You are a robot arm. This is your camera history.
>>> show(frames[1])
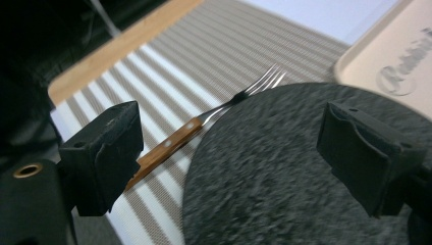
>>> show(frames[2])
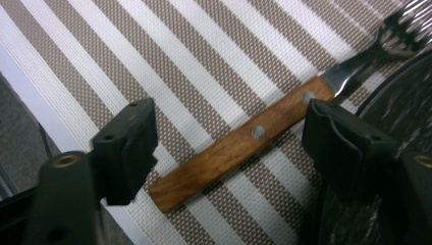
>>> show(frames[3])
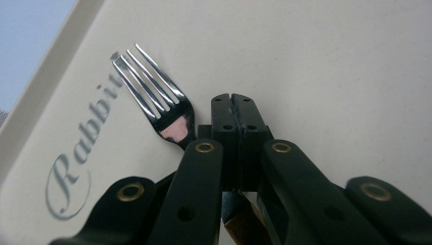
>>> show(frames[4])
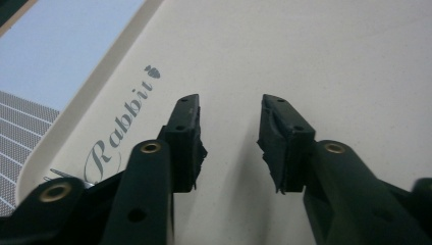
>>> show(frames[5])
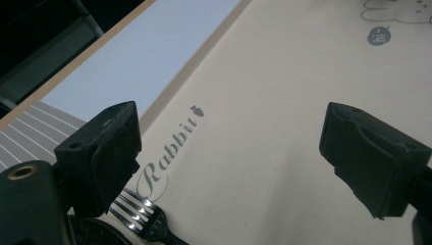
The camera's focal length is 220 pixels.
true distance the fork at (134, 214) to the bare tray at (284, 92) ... 16.4 cm
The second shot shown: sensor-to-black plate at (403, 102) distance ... 9.6 cm
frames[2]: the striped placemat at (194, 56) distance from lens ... 12.8 cm
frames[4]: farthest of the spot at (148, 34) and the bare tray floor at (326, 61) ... the spot at (148, 34)
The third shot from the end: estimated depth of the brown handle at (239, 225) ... 8.2 cm
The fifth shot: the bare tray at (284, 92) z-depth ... 20.5 cm
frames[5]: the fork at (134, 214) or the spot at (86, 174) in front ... the spot at (86, 174)
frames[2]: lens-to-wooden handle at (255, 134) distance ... 10.4 cm
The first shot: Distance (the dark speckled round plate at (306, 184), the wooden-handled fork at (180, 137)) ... 11.7 cm
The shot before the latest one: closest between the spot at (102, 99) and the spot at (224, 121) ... the spot at (224, 121)
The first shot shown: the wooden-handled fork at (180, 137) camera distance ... 21.3 cm
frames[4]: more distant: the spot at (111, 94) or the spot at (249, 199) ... the spot at (111, 94)
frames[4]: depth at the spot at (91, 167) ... 15.2 cm
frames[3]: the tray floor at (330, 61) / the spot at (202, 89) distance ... 6.7 cm
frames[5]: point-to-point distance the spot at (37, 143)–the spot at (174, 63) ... 19.9 cm
